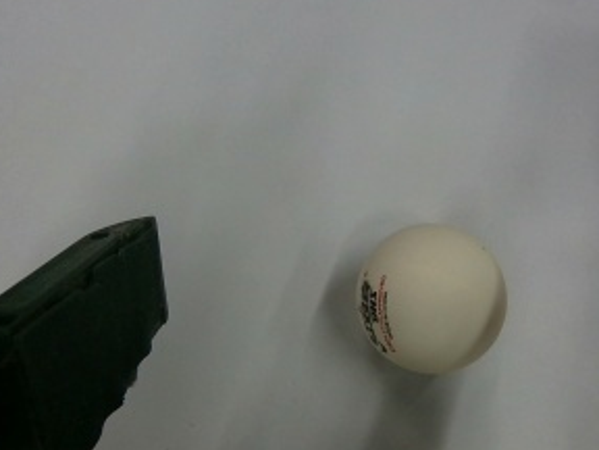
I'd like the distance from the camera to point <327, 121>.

16.4cm.

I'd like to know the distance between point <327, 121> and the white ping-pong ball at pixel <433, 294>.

8.4cm.

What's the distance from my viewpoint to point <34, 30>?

18.1cm.

